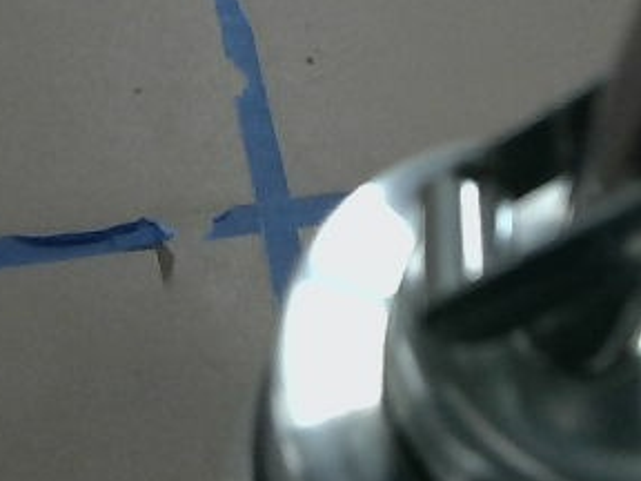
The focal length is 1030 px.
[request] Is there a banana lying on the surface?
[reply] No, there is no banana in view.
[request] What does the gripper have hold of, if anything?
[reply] Unclear; perhaps a blurry, shiny metallic object
[request] depth from camera for pixel 639,23
No need to be exact.
[reply] 130 mm.
[request] Can you tell if pixel 65,201 is more than 120 mm away from the camera? Write 1 for yes and 0 for no.
[reply] 1
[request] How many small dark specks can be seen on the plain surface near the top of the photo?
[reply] There are two small dark specks.
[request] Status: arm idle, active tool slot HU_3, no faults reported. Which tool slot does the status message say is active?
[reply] HU_3
[request] Which object, pixel 254,239 or the spot at 582,457, has more distance to the camera?
[reply] Pixel 254,239.
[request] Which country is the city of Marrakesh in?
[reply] Morocco
